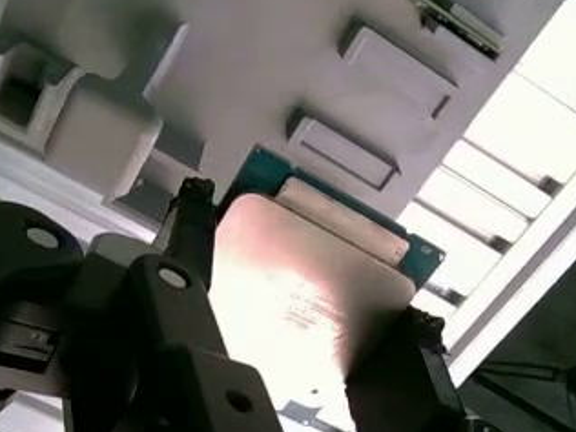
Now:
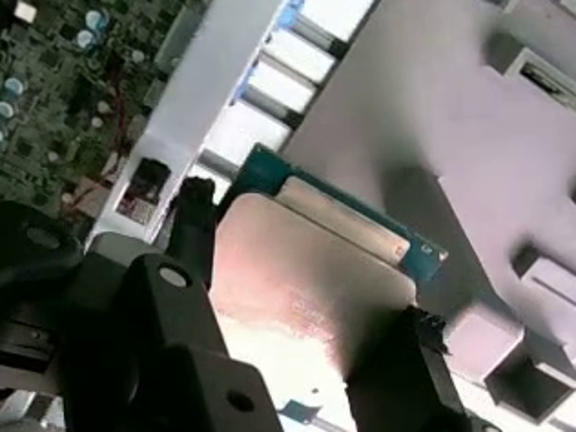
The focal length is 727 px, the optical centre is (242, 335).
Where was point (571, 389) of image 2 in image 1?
hidden
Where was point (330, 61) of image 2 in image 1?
out of view
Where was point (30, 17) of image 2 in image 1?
out of view
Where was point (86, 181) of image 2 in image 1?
out of view
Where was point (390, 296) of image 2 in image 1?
moved
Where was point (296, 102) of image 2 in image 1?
out of view
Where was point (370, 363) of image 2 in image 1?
on the gripper
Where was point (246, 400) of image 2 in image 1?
on the gripper
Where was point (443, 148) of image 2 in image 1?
out of view
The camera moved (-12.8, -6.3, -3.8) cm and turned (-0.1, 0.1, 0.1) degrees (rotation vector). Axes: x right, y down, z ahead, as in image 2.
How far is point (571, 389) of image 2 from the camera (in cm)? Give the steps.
Same point in image 1: hidden, so can't triangulate
Estimated depth ≈ 40.1 cm
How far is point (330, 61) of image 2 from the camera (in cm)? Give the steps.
Same point in image 1: out of view, so can't triangulate
Estimated depth ≈ 34.8 cm
